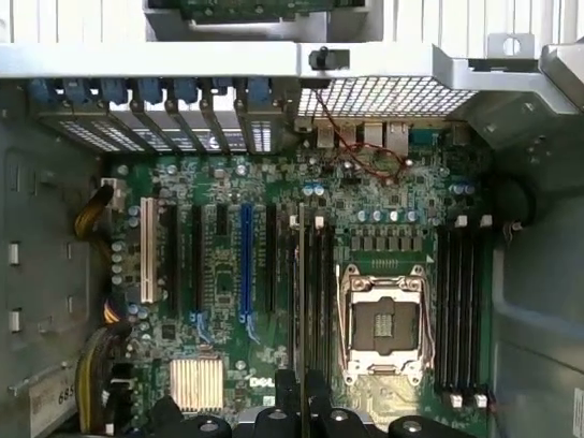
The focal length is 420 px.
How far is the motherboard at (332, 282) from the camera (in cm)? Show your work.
True size: about 31.7 cm
Edge pixels: (112, 282), (488, 282)
Size in pixels = 488 - 112 = 376 px
Depth = focal length * true size / size in pixels = 420 * 31.7 / 376 = 35.4 cm
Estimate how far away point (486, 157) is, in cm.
35.4
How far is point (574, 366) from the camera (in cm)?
25.9
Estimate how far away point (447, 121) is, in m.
0.325
